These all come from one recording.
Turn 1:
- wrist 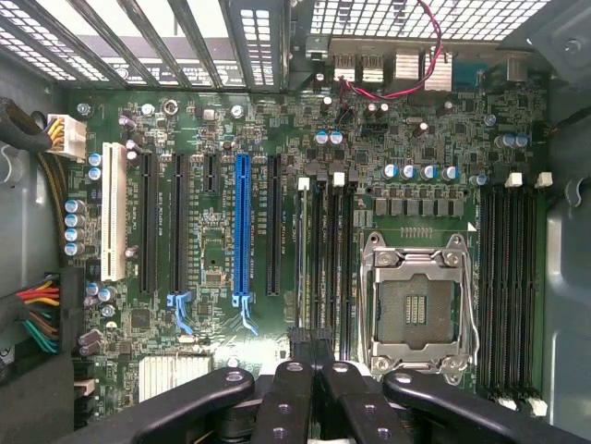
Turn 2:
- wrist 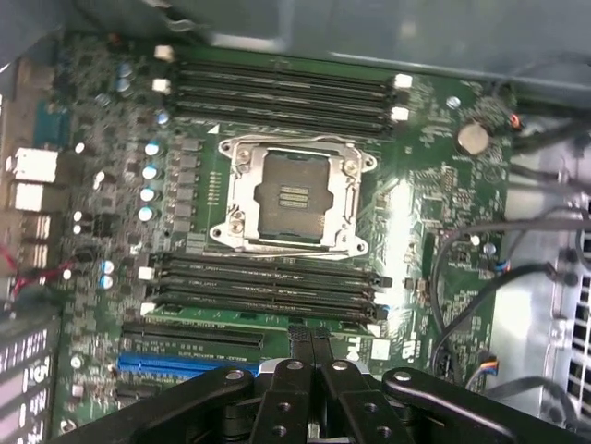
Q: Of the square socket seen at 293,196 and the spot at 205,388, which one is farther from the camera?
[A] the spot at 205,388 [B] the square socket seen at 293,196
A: [B]
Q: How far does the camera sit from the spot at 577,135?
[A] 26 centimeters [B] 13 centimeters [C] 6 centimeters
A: [A]
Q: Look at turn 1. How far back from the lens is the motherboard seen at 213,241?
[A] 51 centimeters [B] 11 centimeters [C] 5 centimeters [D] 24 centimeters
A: [D]
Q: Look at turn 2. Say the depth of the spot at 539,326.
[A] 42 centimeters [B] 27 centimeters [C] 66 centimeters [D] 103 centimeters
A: [B]
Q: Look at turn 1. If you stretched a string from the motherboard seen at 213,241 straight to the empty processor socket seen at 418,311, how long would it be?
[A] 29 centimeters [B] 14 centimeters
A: [B]
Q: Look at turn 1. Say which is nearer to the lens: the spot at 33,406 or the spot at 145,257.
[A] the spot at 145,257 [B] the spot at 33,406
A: [B]
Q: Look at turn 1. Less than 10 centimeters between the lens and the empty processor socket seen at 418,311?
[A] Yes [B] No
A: [B]
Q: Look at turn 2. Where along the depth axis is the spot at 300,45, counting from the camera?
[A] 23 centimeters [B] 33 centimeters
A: [A]
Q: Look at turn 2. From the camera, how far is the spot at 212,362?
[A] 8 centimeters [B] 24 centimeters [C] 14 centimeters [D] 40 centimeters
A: [B]
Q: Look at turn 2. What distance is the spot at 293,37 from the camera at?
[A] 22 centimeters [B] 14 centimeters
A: [A]
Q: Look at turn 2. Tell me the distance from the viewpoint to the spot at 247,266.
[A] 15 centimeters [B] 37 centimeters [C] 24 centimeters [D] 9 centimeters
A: [C]
